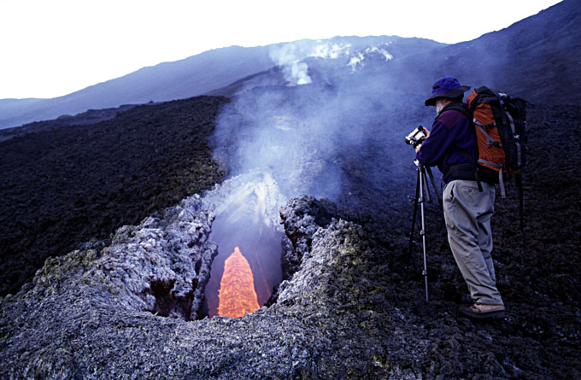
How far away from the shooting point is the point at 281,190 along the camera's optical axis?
697 cm

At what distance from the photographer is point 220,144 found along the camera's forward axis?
9.04 metres

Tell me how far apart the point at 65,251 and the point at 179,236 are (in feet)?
7.89

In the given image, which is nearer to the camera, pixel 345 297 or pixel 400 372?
pixel 400 372

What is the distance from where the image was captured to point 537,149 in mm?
6930

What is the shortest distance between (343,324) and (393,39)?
2557 inches

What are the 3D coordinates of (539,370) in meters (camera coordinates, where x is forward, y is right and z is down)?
(2.19, 1.82, 1.32)

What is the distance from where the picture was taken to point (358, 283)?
11.2 feet

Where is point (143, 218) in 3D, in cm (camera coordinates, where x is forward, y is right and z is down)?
(604, -295, 57)

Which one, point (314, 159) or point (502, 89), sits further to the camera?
point (502, 89)

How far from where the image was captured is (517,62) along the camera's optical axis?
1772 centimetres

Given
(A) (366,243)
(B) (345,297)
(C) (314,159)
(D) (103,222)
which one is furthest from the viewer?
(C) (314,159)

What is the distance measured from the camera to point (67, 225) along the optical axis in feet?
21.2

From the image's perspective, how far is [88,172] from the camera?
905cm

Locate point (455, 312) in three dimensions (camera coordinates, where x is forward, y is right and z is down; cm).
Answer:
(292, 161, 119)

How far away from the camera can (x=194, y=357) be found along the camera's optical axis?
103 inches

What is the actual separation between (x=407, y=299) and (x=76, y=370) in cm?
310

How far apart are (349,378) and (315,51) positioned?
56890 millimetres

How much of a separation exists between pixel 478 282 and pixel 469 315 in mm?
398

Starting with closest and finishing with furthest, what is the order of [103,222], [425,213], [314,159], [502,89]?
[425,213], [103,222], [314,159], [502,89]

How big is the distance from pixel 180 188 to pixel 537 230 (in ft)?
21.7

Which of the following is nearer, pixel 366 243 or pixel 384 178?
pixel 366 243

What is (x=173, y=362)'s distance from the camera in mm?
2582
